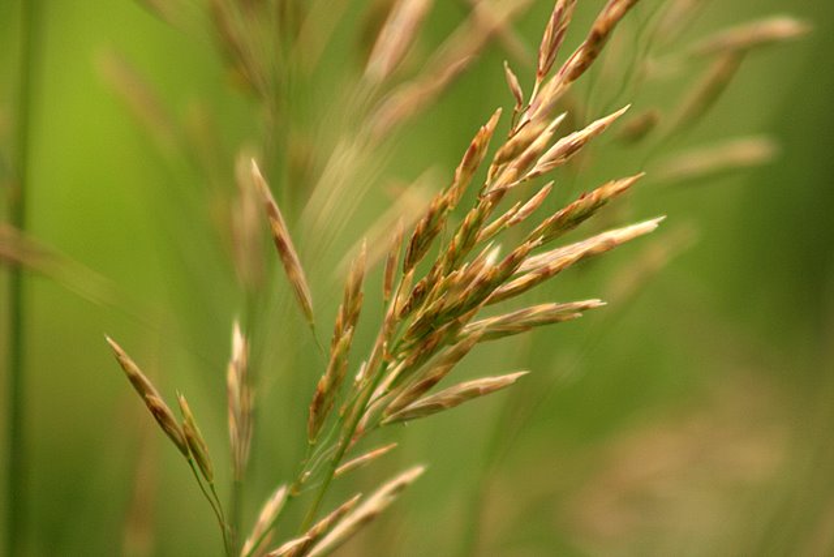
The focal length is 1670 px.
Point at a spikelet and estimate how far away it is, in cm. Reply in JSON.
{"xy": [339, 347], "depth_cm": 20.3}
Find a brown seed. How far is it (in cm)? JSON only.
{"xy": [567, 258], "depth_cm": 20.6}
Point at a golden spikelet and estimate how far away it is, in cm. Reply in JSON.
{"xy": [284, 245], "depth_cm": 21.5}
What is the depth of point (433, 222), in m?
0.203
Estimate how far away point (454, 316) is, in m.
0.199
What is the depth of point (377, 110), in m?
0.270
